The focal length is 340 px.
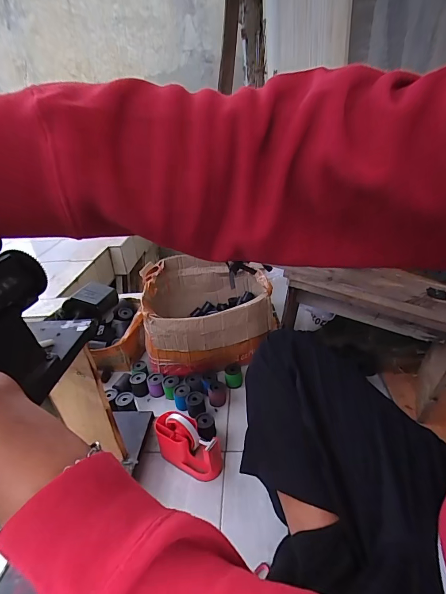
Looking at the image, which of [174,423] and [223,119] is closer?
[223,119]

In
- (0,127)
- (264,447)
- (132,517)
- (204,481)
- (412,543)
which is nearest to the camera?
(0,127)

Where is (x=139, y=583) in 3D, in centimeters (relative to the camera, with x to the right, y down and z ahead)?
(-4.4, 15.2, 17.8)

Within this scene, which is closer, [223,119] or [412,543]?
[223,119]

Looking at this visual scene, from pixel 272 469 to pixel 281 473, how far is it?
1.7cm

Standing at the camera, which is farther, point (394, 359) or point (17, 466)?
point (394, 359)

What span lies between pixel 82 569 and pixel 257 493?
53.2cm

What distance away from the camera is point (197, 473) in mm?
683

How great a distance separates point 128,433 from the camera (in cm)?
69.0

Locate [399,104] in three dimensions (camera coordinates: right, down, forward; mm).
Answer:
(107, -116, 203)

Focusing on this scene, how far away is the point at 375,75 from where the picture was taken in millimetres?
224

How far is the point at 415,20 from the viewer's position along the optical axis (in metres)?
0.65

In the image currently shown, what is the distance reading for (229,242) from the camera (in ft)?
0.81

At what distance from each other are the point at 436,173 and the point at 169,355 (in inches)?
30.25

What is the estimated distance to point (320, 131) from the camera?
0.21m

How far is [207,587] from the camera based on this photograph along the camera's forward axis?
18.5 centimetres

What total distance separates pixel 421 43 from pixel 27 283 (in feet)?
2.80

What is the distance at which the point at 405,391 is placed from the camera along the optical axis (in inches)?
32.85

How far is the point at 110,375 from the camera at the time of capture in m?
1.00

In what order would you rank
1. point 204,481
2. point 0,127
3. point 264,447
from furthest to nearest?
point 204,481, point 264,447, point 0,127

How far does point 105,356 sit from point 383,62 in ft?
3.21

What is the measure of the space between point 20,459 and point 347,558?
1.436 feet

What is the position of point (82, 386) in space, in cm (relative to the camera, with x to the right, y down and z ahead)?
(-24.1, 15.3, 57.4)
